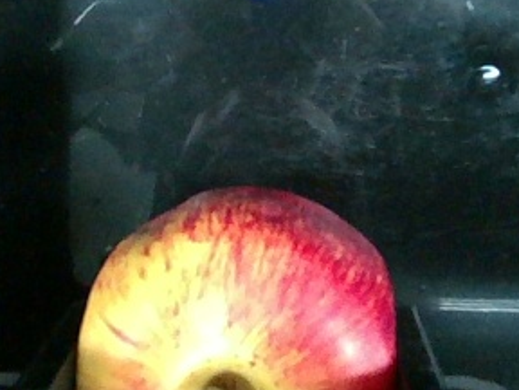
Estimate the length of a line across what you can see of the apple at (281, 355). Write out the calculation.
Physical size ≈ 5.8 cm
Endpoints: (78, 355), (395, 355)
Size in the image = 395 - 78 = 317 px
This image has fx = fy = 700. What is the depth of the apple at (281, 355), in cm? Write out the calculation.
Distance from the camera = focal length · physical size / size in the image = 700 · 5.8 / 317 = 12.8 cm
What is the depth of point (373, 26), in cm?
20.4
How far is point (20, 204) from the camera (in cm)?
21.4
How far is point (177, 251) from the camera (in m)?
0.129
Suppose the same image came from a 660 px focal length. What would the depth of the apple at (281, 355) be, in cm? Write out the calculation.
Distance from the camera = focal length · physical size / size in the image = 660 · 5.8 / 317 = 12.1 cm
